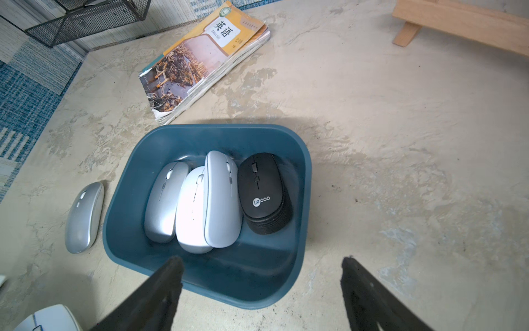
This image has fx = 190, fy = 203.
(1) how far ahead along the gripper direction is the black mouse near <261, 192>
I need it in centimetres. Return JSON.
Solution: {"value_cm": 11.9}
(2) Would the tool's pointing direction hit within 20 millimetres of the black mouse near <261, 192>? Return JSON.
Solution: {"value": false}
